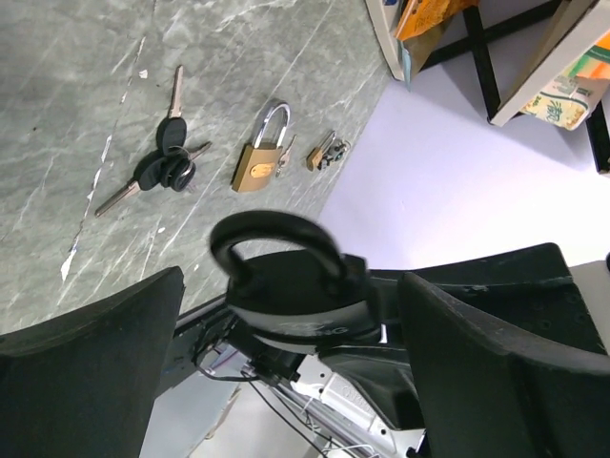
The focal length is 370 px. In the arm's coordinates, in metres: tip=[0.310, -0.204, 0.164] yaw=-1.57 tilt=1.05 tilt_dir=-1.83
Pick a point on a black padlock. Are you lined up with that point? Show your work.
Black padlock: pixel (291, 286)
Spot straight below the gripper: (288, 275)
Error right in the picture ≈ -0.007 m
Error up in the picture ≈ 0.013 m, ignoring height (the point only appears below the landing spot because of the viewpoint)
Picture right, in the arm's axes = (cos(yaw), sin(yaw)) = (cos(-1.57), sin(-1.57)) = (0.001, -1.000)
Picture up, in the arm's axes = (-sin(yaw), cos(yaw)) = (1.000, 0.001)
Move = error right * picture right + error up * picture up = -0.007 * (0.001, -1.000) + 0.013 * (1.000, 0.001) = (0.013, 0.007) m
Target = tip + move = (0.310, -0.204) + (0.013, 0.007) = (0.323, -0.197) m
Distance to move = sqrt(0.013^2 + 0.007^2) = 0.015 m
Lined up (within 0.02 m)? 0.015 < 0.02, so yes
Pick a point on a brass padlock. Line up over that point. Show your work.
Brass padlock: pixel (259, 162)
Spot straight below the gripper: (288, 275)
Error right in the picture ≈ 0.142 m, ignoring height (the point only appears left of the landing spot because of the viewpoint)
Error up in the picture ≈ -0.177 m, ignoring height (the point only appears above the landing spot because of the viewpoint)
Picture right, in the arm's axes = (cos(yaw), sin(yaw)) = (cos(-1.57), sin(-1.57)) = (0.001, -1.000)
Picture up, in the arm's axes = (-sin(yaw), cos(yaw)) = (1.000, 0.001)
Move = error right * picture right + error up * picture up = 0.142 * (0.001, -1.000) + (-0.177) * (1.000, 0.001) = (-0.177, -0.142) m
Target = tip + move = (0.310, -0.204) + (-0.177, -0.142) = (0.133, -0.346) m
Distance to move = sqrt((-0.177)^2 + (-0.142)^2) = 0.227 m
Lined up to begin with (within 0.02 m)? 0.227 >= 0.02, so no
